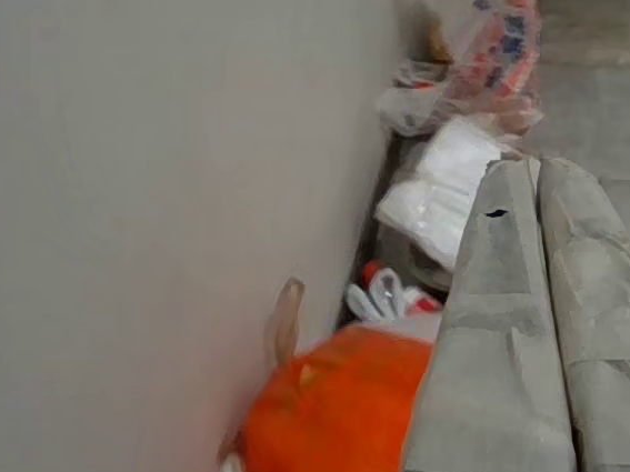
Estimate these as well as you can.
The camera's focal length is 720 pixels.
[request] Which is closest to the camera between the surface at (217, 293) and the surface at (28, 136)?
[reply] The surface at (28, 136)
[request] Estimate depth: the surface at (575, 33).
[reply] 59.7 inches
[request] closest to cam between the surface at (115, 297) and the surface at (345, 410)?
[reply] The surface at (115, 297)
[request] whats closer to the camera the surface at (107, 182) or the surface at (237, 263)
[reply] The surface at (107, 182)
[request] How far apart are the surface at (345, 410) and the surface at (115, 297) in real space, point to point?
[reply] 8.2 inches
